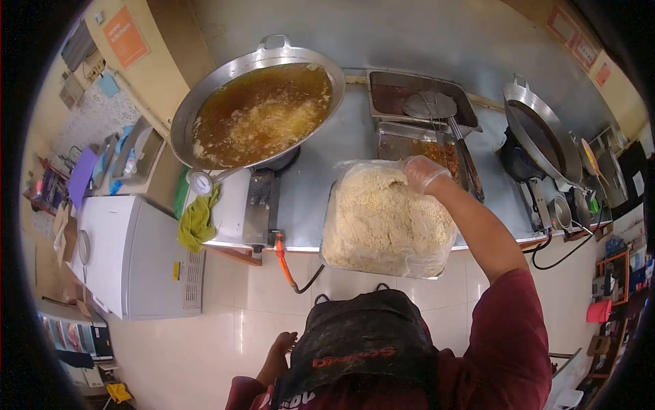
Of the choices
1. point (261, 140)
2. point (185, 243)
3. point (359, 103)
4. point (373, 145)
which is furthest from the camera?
point (359, 103)

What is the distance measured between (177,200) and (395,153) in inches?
49.72

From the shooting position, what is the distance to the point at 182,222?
0.629 metres

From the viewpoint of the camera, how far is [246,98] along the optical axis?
0.555m

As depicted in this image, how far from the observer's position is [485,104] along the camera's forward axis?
856 millimetres

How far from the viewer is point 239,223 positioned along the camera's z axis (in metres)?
0.647

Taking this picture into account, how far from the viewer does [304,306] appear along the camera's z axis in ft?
4.523

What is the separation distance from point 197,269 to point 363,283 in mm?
1204

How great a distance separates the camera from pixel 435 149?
2.570ft

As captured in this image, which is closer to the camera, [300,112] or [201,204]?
[300,112]

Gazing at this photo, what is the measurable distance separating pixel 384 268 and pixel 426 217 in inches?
6.68

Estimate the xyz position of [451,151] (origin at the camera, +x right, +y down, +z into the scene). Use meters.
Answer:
(0.455, -0.226, 0.780)

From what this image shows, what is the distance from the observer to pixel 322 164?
0.756 meters

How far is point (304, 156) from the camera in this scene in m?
0.752

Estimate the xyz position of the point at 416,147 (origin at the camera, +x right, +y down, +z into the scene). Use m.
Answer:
(0.294, -0.232, 0.792)

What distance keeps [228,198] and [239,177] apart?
0.307ft

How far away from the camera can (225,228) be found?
642mm

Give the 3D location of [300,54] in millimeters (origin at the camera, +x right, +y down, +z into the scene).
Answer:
(-156, -552, 615)

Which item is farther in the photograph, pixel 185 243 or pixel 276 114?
pixel 185 243

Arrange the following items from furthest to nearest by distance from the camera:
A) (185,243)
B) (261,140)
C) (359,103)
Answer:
(359,103)
(185,243)
(261,140)

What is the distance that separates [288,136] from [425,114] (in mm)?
617

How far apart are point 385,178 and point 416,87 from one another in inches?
23.92

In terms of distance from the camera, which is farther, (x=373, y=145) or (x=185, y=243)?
(x=373, y=145)
